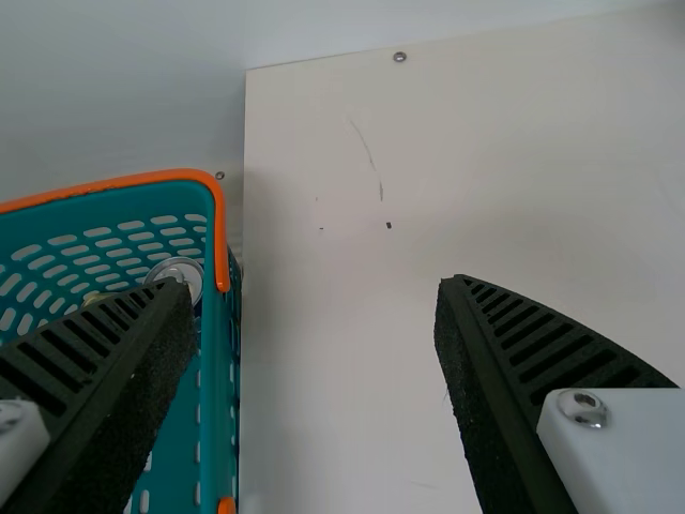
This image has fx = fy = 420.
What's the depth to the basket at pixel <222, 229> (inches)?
11.7
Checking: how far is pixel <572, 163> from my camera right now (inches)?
14.4
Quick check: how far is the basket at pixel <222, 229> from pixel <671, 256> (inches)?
13.4
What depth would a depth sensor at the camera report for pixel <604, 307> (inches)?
12.1
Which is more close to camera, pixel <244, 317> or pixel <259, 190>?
pixel <244, 317>
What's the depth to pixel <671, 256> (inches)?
12.5
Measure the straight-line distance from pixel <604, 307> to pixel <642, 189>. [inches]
4.6
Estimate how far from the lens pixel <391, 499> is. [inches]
10.5
